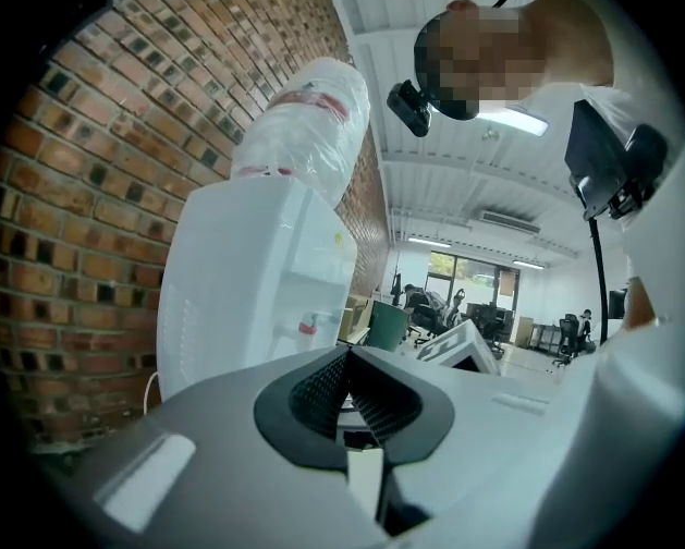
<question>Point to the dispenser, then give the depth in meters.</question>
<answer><246, 289>, 0.14m</answer>
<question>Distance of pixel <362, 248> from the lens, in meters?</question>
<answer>2.00m</answer>
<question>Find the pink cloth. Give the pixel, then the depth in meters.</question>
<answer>I can't answer that: there isn't a pink cloth in the photo.</answer>
